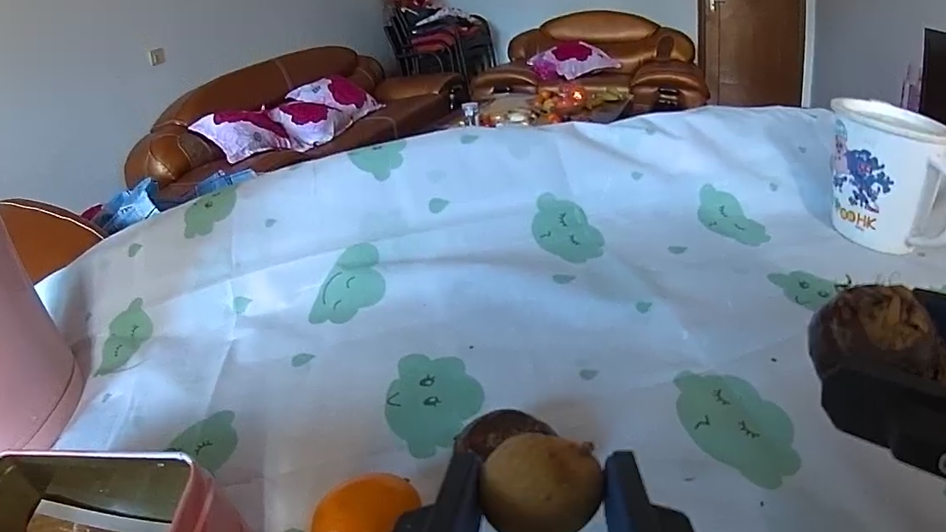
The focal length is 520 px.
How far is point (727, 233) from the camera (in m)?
0.341
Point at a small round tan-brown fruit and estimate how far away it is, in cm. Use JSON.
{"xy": [540, 485], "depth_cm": 10.3}
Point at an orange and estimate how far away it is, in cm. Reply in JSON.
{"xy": [354, 520], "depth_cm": 14.1}
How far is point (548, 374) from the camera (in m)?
0.234
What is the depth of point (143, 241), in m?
0.297
